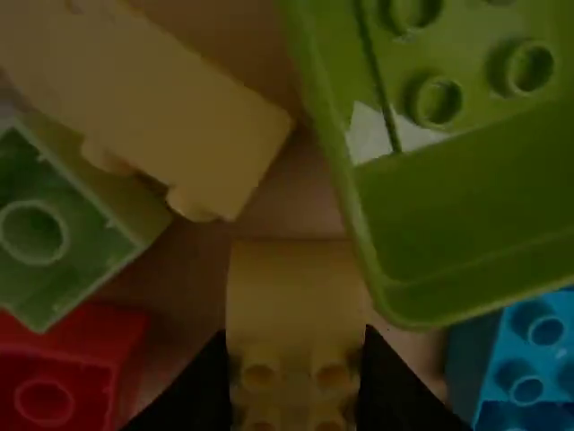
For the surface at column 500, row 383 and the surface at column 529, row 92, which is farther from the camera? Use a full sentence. Of the surface at column 500, row 383 and the surface at column 529, row 92, the one farther from the camera is the surface at column 500, row 383.
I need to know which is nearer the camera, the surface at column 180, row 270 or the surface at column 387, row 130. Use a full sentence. In the comparison between the surface at column 180, row 270 and the surface at column 387, row 130, the closer to the camera is the surface at column 387, row 130.
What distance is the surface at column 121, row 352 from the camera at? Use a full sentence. The surface at column 121, row 352 appears at a camera distance of 79 millimetres.
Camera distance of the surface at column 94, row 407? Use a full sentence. The z-distance from the camera to the surface at column 94, row 407 is 81 millimetres.
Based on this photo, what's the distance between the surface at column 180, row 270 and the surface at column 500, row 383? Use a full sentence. Going straight from the surface at column 180, row 270 to the surface at column 500, row 383 covers 86 millimetres.
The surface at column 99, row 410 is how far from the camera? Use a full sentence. The estimated depth of the surface at column 99, row 410 from the camera is 82 millimetres.
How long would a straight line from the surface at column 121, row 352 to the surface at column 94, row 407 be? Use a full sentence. Measured point to point, the surface at column 121, row 352 and the surface at column 94, row 407 are 16 millimetres apart.
